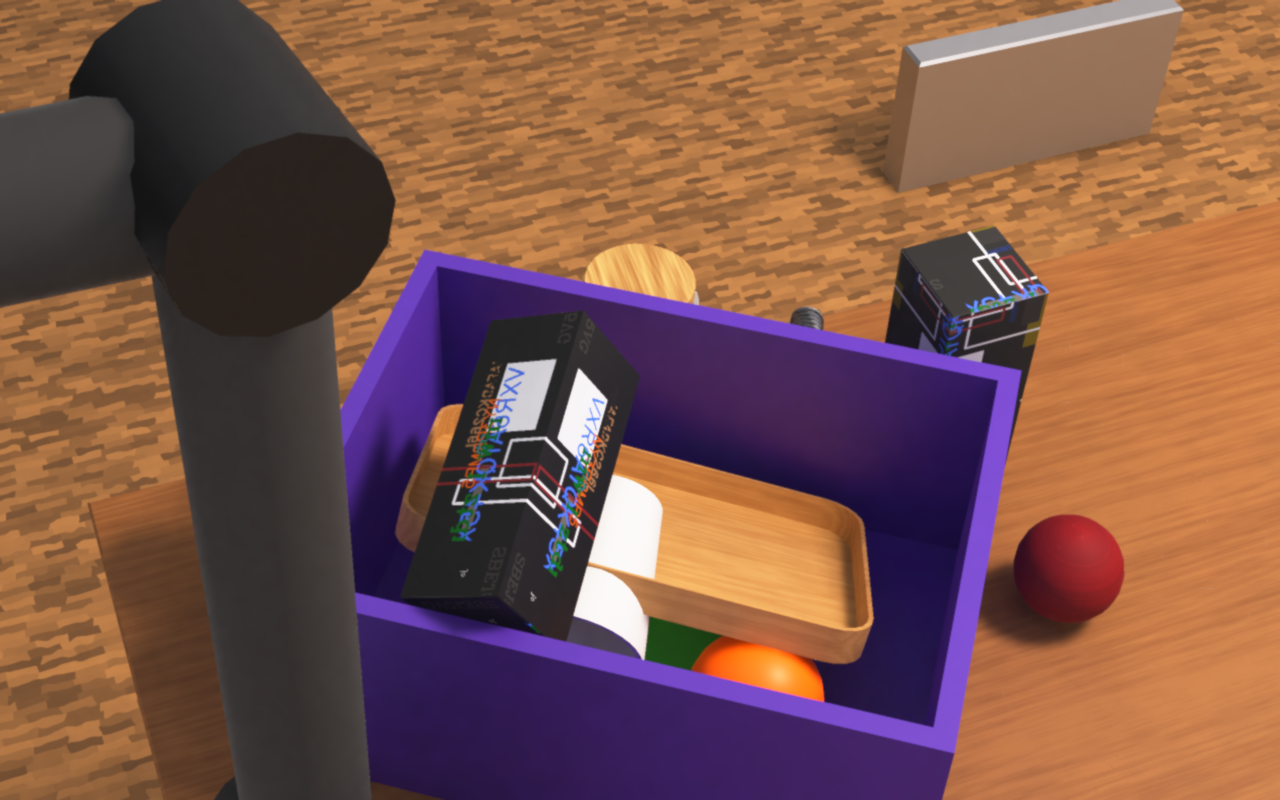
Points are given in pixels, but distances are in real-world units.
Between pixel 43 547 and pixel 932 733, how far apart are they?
4.502 feet

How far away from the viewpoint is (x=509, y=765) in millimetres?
1131

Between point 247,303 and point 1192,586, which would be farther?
point 1192,586

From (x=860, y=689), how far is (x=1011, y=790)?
0.12 m

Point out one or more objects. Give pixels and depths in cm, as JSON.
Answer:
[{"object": "box", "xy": [525, 476], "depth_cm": 107.4}]

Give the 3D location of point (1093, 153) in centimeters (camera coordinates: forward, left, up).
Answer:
(268.1, -63.6, 34.6)

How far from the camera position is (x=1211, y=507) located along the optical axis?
136.8 cm

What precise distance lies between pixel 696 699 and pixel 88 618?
47.08 inches

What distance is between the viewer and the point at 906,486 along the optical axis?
1297 mm

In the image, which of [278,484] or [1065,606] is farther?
[1065,606]

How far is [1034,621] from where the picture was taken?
1.29 meters

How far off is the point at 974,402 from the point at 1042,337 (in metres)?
0.28

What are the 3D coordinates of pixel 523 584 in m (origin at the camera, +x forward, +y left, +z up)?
(1.056, 0.064, -0.102)

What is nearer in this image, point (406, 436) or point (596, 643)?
point (596, 643)

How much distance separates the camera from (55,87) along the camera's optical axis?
2706mm

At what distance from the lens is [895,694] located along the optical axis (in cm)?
124.0

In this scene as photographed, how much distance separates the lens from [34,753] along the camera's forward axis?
193.3 cm

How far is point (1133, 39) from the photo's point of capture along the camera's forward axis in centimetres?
256.5
